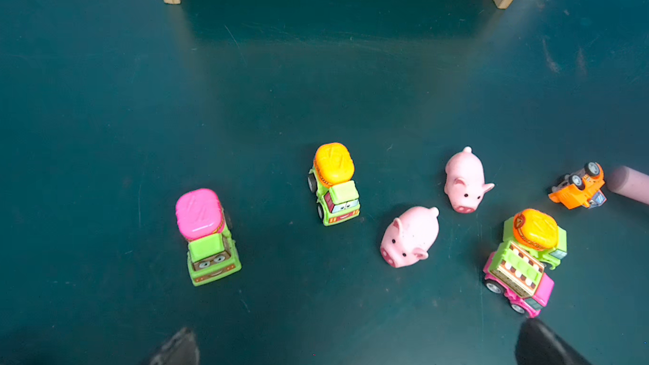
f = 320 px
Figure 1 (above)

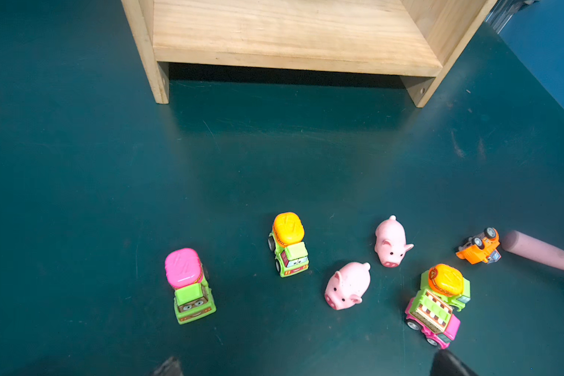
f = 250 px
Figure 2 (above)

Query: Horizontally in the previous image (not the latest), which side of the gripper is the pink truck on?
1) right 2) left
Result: 1) right
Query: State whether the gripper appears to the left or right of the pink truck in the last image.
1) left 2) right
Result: 1) left
